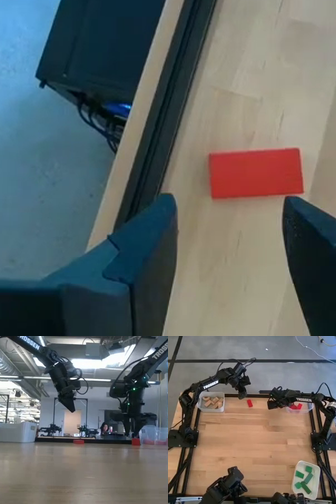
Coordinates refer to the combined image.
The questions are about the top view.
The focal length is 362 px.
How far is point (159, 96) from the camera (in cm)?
24.2
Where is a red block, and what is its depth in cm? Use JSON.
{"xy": [255, 173], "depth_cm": 23.7}
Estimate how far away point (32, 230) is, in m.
1.06
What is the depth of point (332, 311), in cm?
7.4
